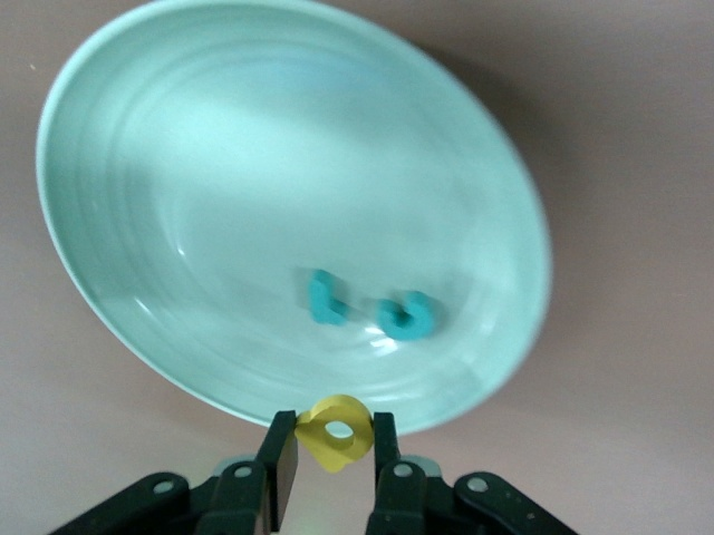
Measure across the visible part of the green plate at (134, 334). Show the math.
Actual size ≈ 18.6 cm
Opposite edges: (41, 199), (546, 228)
Size in the image = sqrt((546 - 41)^2 + (228 - 199)^2) = 506 px
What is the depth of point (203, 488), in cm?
11.8
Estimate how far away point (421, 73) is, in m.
0.123
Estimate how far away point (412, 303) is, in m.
0.186
